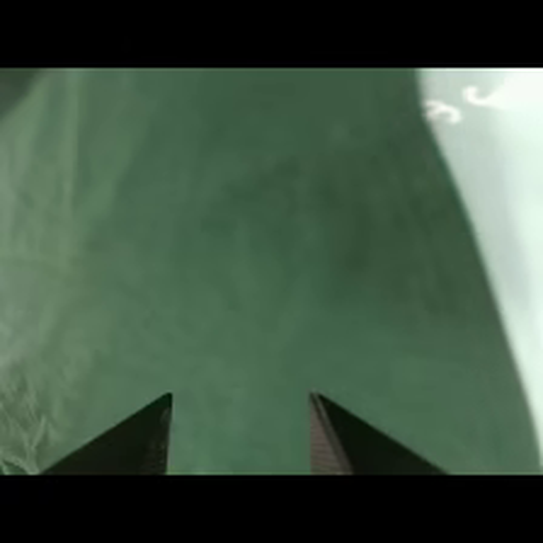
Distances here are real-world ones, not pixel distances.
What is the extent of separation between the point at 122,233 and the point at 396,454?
0.190 meters

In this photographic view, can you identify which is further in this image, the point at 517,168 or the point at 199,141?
the point at 199,141

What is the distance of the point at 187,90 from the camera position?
22.7 cm

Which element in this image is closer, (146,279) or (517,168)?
(517,168)

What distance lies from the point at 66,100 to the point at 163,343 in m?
0.131

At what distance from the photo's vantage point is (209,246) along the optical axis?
0.249 m

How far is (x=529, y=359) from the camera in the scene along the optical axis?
178mm

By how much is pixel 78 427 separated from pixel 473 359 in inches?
9.79

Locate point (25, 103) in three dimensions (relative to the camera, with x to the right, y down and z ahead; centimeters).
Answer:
(-10.8, -10.2, 28.7)

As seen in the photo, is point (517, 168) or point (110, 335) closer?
point (517, 168)

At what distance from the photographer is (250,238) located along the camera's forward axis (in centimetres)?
23.3

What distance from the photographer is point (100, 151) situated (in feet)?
0.900

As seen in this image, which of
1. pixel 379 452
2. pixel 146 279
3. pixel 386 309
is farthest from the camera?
pixel 146 279

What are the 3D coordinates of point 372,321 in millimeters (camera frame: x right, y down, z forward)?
(51, 7, 210)

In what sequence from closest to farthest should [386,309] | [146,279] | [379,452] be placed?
[379,452]
[386,309]
[146,279]

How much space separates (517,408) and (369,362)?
53 mm

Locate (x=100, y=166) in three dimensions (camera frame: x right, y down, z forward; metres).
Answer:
(-0.068, -0.068, 0.278)

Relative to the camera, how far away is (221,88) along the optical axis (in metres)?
0.216

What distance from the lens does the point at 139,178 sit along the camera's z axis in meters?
0.263

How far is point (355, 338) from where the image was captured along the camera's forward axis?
0.217 metres

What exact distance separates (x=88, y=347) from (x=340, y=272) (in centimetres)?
17.5

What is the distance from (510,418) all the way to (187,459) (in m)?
0.155

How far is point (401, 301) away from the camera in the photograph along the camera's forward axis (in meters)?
0.200
